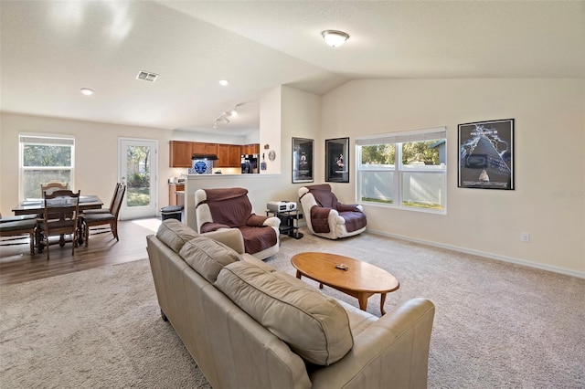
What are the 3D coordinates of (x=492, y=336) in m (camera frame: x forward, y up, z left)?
(2.05, -1.09, -1.53)

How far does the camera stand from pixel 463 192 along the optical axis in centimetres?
418

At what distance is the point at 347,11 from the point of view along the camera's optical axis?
2.57m

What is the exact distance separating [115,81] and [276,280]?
15.5ft

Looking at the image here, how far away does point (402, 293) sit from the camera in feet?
9.02

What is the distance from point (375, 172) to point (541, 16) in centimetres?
357

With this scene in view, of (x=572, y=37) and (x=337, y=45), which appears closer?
(x=572, y=37)

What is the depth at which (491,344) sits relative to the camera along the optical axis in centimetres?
196

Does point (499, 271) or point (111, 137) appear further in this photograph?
point (111, 137)

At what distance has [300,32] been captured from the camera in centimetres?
320

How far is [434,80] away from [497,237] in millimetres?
2611

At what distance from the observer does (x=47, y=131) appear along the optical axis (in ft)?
18.4

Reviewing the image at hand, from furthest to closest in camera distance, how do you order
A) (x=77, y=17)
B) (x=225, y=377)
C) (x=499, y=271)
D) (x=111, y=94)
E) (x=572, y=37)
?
1. (x=111, y=94)
2. (x=499, y=271)
3. (x=77, y=17)
4. (x=572, y=37)
5. (x=225, y=377)

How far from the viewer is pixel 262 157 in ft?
19.3

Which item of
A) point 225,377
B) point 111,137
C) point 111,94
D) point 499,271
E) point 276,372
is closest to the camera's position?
point 276,372

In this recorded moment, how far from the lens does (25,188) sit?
5.50 metres

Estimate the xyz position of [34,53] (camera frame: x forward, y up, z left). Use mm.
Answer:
(3334, 1750, 3201)

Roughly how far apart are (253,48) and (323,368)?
4069 millimetres

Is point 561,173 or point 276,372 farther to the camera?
point 561,173

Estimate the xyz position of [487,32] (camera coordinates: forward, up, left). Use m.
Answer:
(2.43, 1.46, -1.76)

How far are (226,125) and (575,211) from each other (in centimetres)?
710

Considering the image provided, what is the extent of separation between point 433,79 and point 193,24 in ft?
12.1

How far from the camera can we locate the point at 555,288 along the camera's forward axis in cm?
290
